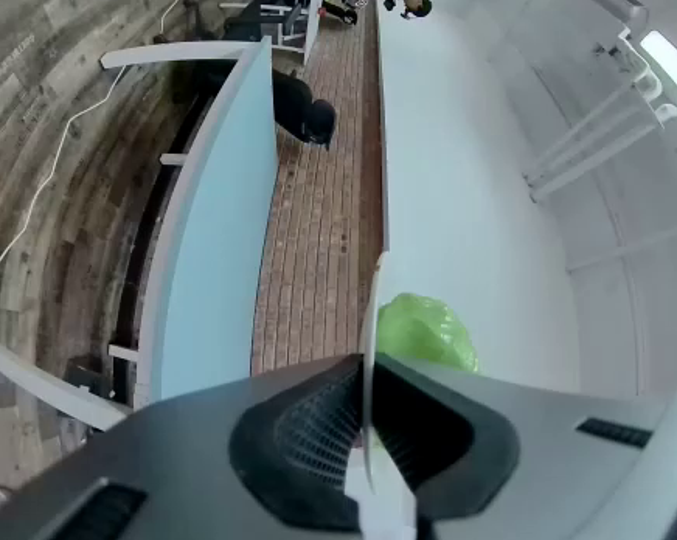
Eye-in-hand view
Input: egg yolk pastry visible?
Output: No.
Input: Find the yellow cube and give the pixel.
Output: I can't spot any yellow cube.
Input: Where in the image can you see the cabbage?
Output: (427,332)
